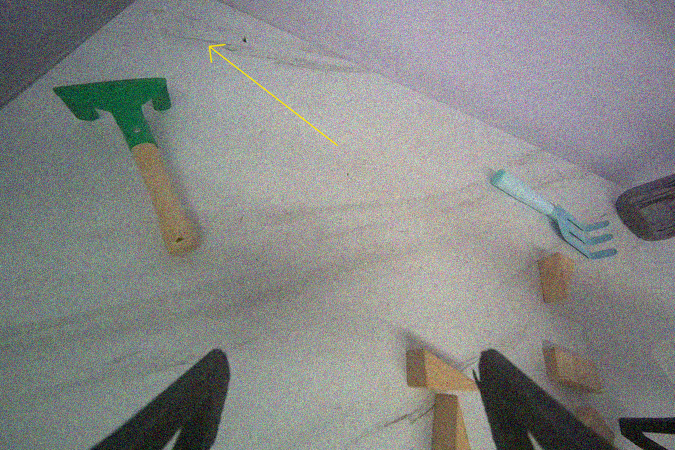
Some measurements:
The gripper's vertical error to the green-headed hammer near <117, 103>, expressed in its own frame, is 3 inches up.
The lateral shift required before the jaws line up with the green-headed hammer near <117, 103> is 8 inches to the left.
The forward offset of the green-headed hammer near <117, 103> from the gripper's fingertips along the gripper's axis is 6 inches.
